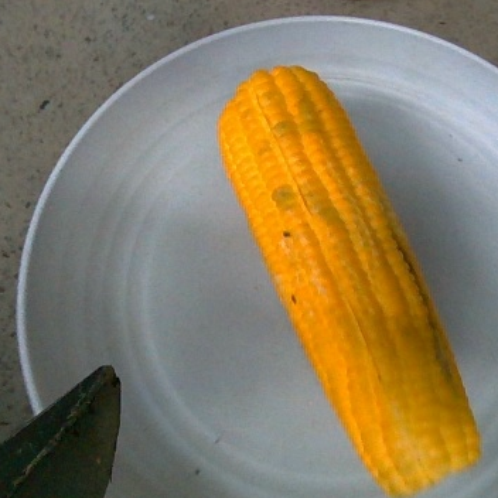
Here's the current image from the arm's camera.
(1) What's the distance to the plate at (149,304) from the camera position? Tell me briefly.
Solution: 21.6 cm.
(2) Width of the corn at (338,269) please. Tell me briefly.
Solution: Around 4.6 cm across.
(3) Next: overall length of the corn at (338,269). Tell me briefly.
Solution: That's around 14.8 cm.
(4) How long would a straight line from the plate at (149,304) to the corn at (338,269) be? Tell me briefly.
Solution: They're about 8.1 cm apart.
